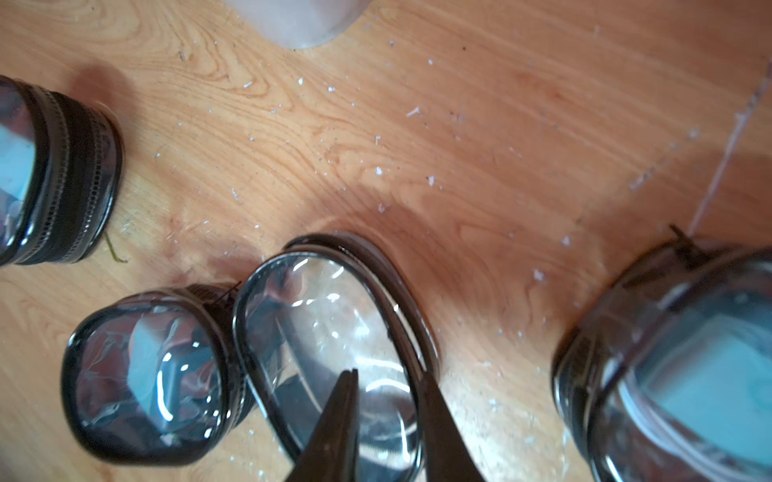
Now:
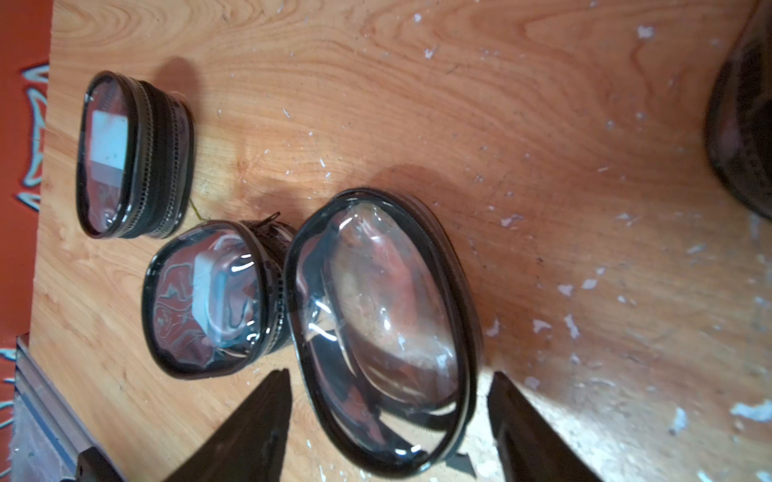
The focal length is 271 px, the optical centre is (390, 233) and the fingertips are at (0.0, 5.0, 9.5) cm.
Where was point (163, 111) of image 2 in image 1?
[83, 135]
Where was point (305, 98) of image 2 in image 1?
[257, 189]
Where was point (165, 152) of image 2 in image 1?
[83, 177]
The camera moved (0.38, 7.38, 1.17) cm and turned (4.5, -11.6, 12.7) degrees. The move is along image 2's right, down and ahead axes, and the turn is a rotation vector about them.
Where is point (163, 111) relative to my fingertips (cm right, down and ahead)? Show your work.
In image 1: (83, 135)
Lens distortion: small
Without the rotation = (83, 135) rotated by (-4.5, 11.6, -12.7) degrees = (180, 224)
Shift in y = 224 - 111 = 113 px
Pixels from centre = 224 - 233 = -9 px
Depth = (focal length * move down - pixels from centre * move ahead) / shift = (271 * 7.38 - (-9) * 1.17) / 113 = (1999.98 - (-10.53)) / 113 = 2010.51 / 113 = 17.8 cm
Right of the camera ~ -15.0 cm
Down from the camera ~ -7.5 cm
Offset = (right, down, depth) - fingertips = (-15.0, -7.5, 17.8) - (0.0, 5.0, 9.5) = (-15.0, -12.5, 8.3) cm
Between the fingers? no
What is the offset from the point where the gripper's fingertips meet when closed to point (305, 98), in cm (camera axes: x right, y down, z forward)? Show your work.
In image 1: (257, 189)
Lens distortion: small
Without the rotation = (257, 189) rotated by (-4.5, 11.6, -12.7) degrees = (316, 235)
Shift in y = 235 - 98 = 137 px
Pixels from centre = 235 - 233 = 2 px
Depth = (focal length * move down - pixels from centre * move ahead) / shift = (271 * 7.38 - 2 * 1.17) / 137 = (1999.98 - 2.34) / 137 = 1997.64 / 137 = 14.6 cm
Right of the camera ~ -4.6 cm
Down from the camera ~ -6.8 cm
Offset = (right, down, depth) - fingertips = (-4.6, -6.8, 14.6) - (0.0, 5.0, 9.5) = (-4.6, -11.8, 5.1) cm
Between the fingers? no
